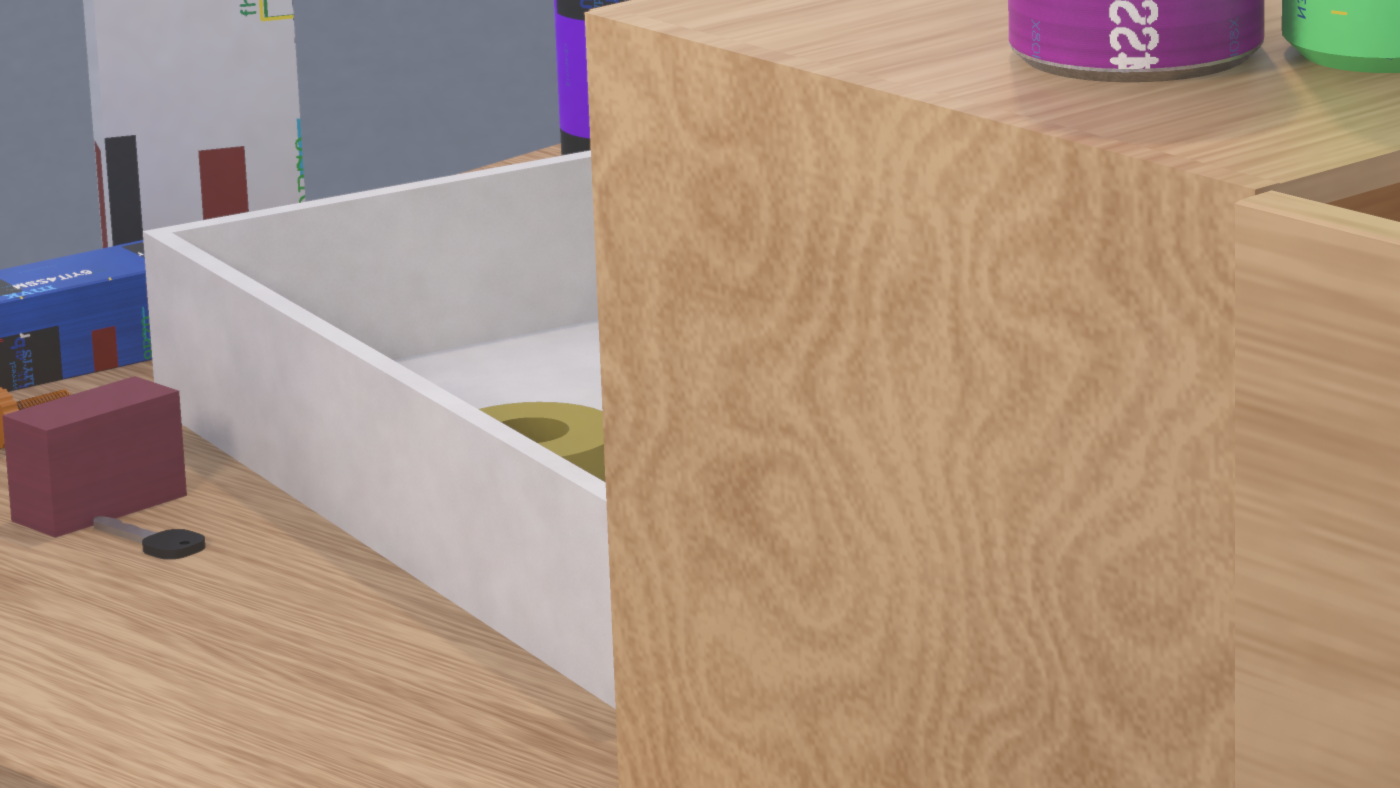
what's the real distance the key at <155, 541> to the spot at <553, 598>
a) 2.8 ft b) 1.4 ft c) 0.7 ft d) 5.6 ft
c
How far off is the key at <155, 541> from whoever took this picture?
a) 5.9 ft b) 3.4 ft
a
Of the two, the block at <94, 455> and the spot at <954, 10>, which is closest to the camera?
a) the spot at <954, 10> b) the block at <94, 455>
a
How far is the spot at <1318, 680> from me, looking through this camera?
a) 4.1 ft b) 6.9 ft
a
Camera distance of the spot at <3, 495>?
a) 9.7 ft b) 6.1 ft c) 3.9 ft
b
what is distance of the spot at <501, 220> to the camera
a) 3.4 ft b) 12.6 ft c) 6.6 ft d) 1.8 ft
c
